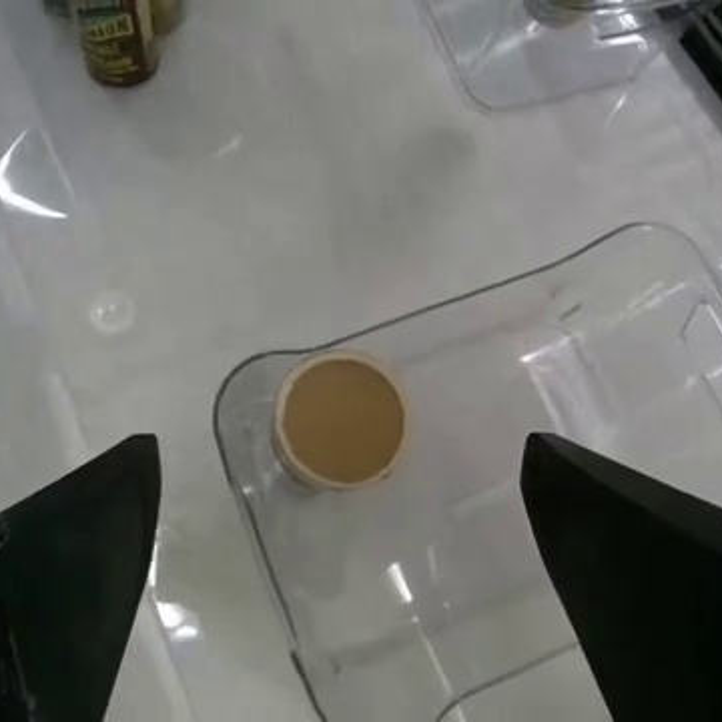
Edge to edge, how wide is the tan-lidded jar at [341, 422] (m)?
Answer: The breadth of the tan-lidded jar at [341, 422] is about 0.057 m.
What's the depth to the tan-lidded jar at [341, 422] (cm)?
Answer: Looking through the camera, the tan-lidded jar at [341, 422] is about 27.8 cm away.
